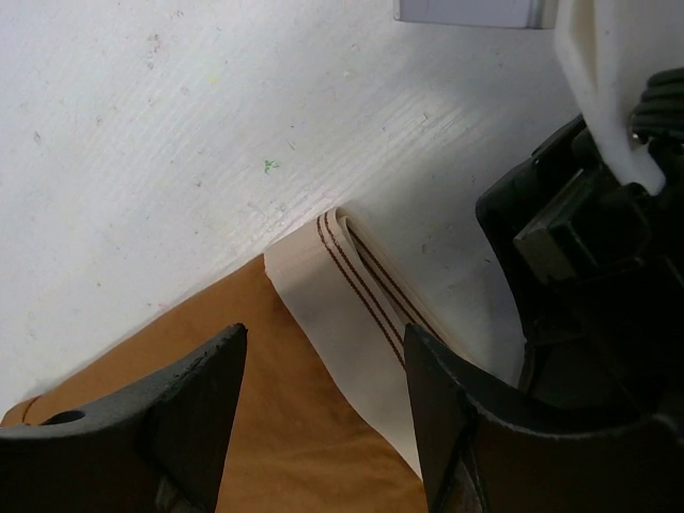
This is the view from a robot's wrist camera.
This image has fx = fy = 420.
lens-to-point at (278, 99) distance ... 161 mm
camera range to the point at (343, 114) ... 157 mm
closest to lens, the point at (492, 274) or the point at (117, 444) ... the point at (117, 444)
range to the point at (232, 94) ... 164 mm
